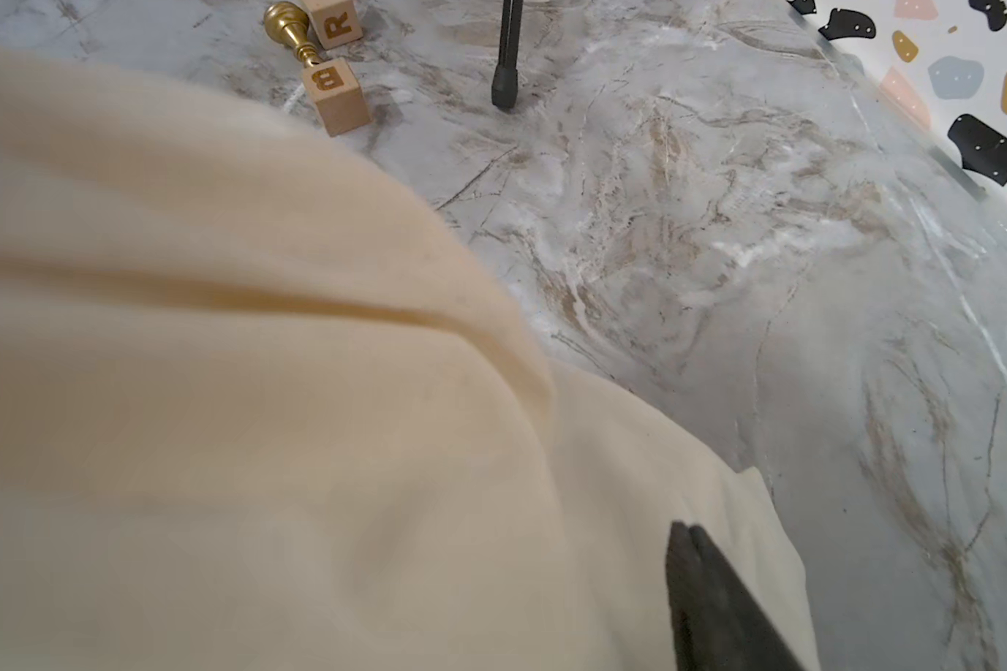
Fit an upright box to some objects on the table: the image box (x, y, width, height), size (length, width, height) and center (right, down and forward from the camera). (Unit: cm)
1. wooden letter block: [302, 59, 70, 78]; [3.2, 2.8, 2.9]; [-10.8, -14.7, 32.7] cm

